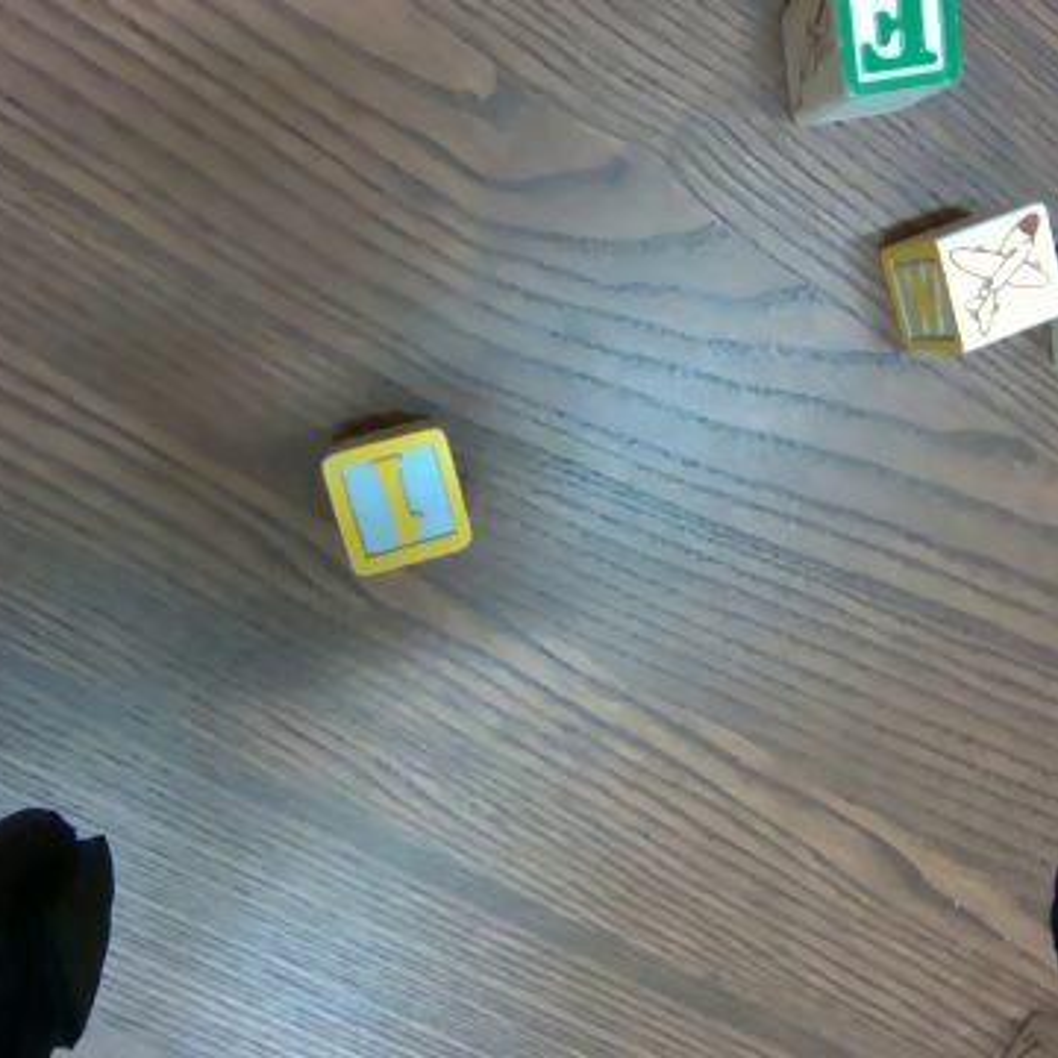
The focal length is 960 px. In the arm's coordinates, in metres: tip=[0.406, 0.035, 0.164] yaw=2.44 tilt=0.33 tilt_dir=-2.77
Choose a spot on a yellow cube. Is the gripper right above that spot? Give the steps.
Yellow cube: pixel (398, 504)
Going straight down, the gripper lands at: (444, 552)
Error right in the image: about -0.013 m
Error up in the image: about 0.018 m
Image right, in the arm's axes = (cos(yaw), sin(yaw)) = (cos(2.44), sin(2.44)) = (-0.764, 0.645)
Image up, in the arm's axes = (-sin(yaw), cos(yaw)) = (-0.645, -0.764)
Move = error right * image right + error up * image up = -0.013 * (-0.764, 0.645) + 0.018 * (-0.645, -0.764) = (-0.002, -0.022) m
Goal = tip + move = (0.406, 0.035) + (-0.002, -0.022) = (0.404, 0.013) m
Length of the move = sqrt((-0.002)^2 + (-0.022)^2) = 0.022 m
Lined up (within 0.02 m)? 0.022 >= 0.02, so no
